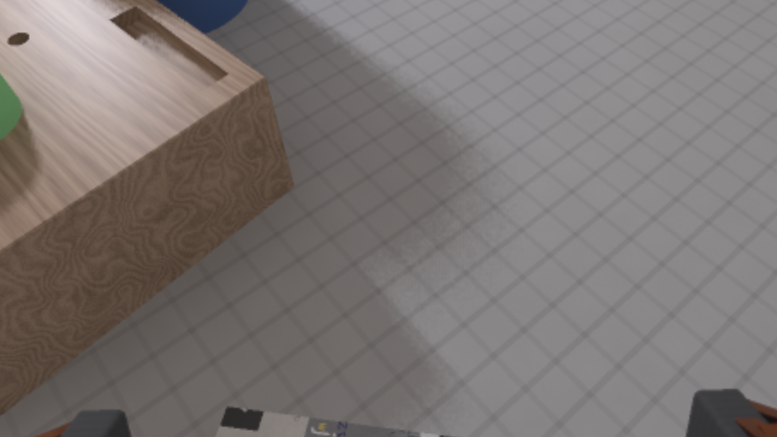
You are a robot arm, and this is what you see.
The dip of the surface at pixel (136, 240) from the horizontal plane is 90 degrees.
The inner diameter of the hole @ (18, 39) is 7 millimeters.
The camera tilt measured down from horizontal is 55 degrees.
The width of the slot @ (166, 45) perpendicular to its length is 10 millimeters.
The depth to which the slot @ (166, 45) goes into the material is 5 millimeters.
